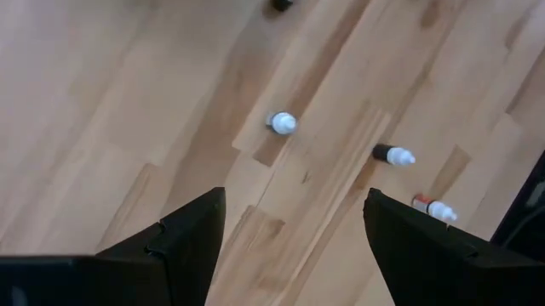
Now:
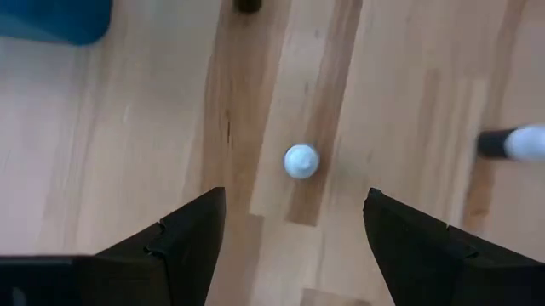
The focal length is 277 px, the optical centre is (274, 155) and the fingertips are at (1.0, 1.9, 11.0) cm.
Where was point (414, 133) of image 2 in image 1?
[344, 132]
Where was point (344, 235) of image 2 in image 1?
[285, 178]
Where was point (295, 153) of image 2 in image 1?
[285, 117]
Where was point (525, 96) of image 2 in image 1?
[405, 132]
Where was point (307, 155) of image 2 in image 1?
[294, 122]
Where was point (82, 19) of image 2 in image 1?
out of view
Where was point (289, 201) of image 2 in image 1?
[260, 145]
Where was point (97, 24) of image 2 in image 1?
out of view
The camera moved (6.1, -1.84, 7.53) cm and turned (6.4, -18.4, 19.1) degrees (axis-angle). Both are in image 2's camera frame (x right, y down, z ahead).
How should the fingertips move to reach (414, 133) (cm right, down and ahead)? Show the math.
In image 1: (344, 132)
Lens distortion: small
Corrected for the turn = (344, 132) rotated by (-6.4, 18.4, -19.1) degrees = (440, 121)
Disparity in x = 440 - 414 = 26 px
Pixels from centre = 440 - 274 = 166 px
Depth = (focal length * move right - pixels from centre * move ahead) / disparity = (277 * 6.1 - 166 * 7.53) / 26 = (1689.7 - 1249.98) / 26 = 439.72 / 26 = 16.9 cm
Right of the camera = (x - centre x) * depth / focal length = (414 - 274) * 16.9 / 277 = 8.5 cm
Down from the camera = (y - centre y) * depth / focal length = (133 - 155) * 16.9 / 277 = -1.3 cm
Offset = (right, down, depth) - fingertips = (8.5, -1.3, 16.9) - (1.0, 1.9, 11.0) = (7.5, -3.2, 5.9) cm
Between the fingers? no
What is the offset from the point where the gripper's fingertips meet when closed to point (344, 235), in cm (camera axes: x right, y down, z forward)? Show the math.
In image 1: (285, 178)
Lens distortion: small
Corrected for the turn = (285, 178) rotated by (-6.4, 18.4, -19.1) degrees = (391, 191)
Disparity in x = 391 - 344 = 47 px
Pixels from centre = 391 - 274 = 117 px
Depth = (focal length * move right - pixels from centre * move ahead) / disparity = (277 * 6.1 - 117 * 7.53) / 47 = (1689.7 - 881.01) / 47 = 808.69 / 47 = 17.2 cm
Right of the camera = (x - centre x) * depth / focal length = (344 - 274) * 17.2 / 277 = 4.3 cm
Down from the camera = (y - centre y) * depth / focal length = (235 - 155) * 17.2 / 277 = 5.0 cm
Offset = (right, down, depth) - fingertips = (4.3, 5.0, 17.2) - (1.0, 1.9, 11.0) = (3.3, 3.1, 6.2) cm
Between the fingers? no
